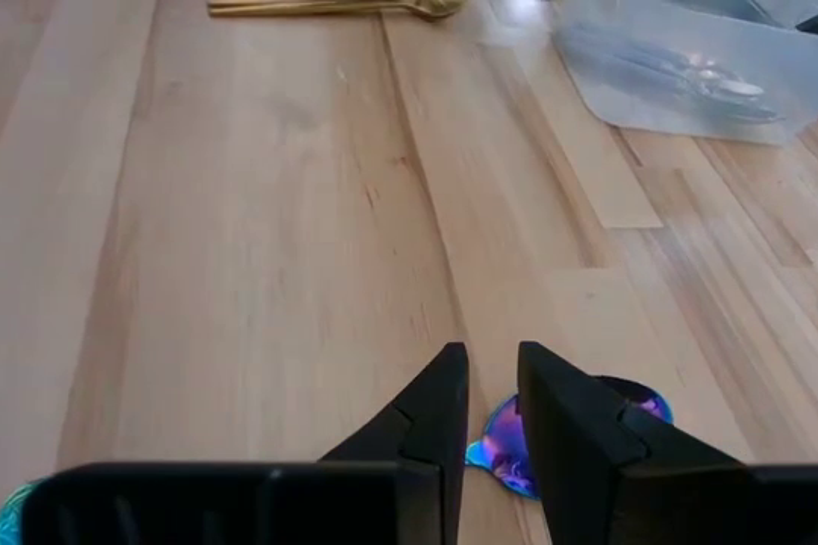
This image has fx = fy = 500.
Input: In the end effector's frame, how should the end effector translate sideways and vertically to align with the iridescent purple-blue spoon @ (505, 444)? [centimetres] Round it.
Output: Right by 1 centimeter, down by 6 centimeters.
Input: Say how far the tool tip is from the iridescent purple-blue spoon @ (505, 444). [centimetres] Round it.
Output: 8 centimeters.
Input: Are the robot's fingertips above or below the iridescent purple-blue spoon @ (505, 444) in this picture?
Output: In the picture, the robot's fingertips are above the iridescent purple-blue spoon @ (505, 444).
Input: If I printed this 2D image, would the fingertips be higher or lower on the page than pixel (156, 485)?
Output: The fingertips are higher in the 2D image.
